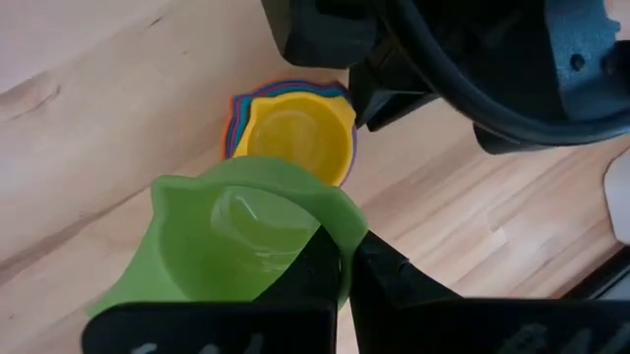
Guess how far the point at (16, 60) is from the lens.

The distance from the camera to the point at (16, 60) is 18.7cm.

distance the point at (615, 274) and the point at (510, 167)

The direct distance between the point at (615, 274) and the point at (510, 167) works out to 23.5cm.

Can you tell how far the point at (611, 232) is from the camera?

Relative to the camera, the point at (611, 232) sits at a depth of 40.2cm.

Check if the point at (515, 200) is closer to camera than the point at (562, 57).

no

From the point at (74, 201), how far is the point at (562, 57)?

The distance of the point at (74, 201) from the point at (562, 57) is about 27.3cm.

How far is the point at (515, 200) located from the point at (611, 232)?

The distance separating the point at (515, 200) and the point at (611, 232) is roughly 18.4cm.

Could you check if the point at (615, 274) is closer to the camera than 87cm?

yes

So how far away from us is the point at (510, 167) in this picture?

In this image, the depth of the point at (510, 167) is roughly 32.4cm.

